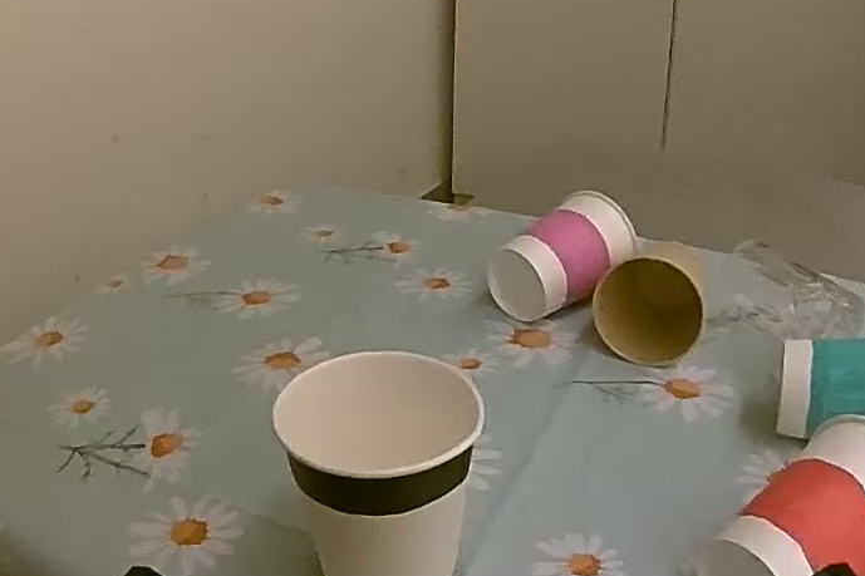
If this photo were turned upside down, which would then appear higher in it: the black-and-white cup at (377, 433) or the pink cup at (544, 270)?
The black-and-white cup.
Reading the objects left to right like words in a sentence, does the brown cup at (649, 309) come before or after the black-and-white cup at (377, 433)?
After.
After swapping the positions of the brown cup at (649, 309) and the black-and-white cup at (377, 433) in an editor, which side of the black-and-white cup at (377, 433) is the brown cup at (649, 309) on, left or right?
Left.
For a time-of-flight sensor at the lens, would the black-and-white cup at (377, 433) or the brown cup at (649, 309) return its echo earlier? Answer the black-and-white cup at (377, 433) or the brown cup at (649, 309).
The black-and-white cup.
